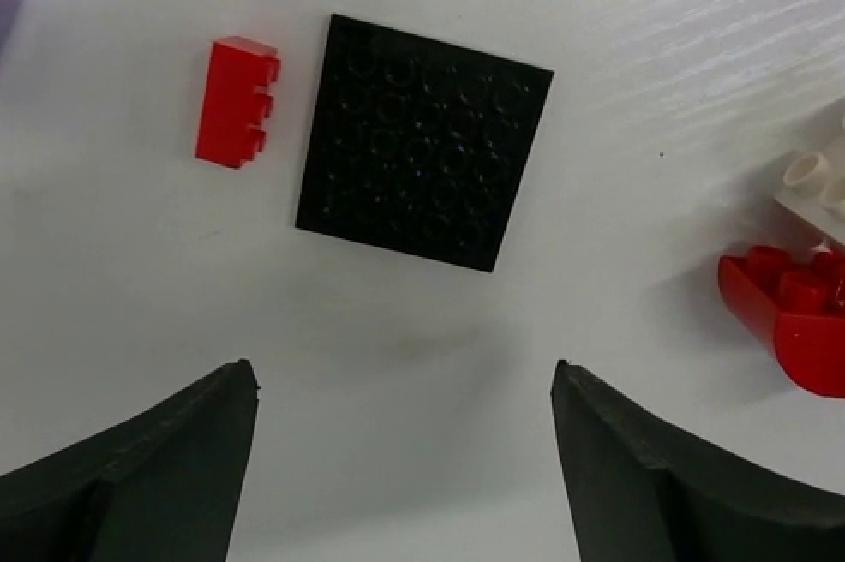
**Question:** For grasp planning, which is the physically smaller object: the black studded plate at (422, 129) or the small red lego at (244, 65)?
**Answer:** small red lego

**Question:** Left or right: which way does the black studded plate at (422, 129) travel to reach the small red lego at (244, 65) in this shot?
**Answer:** left

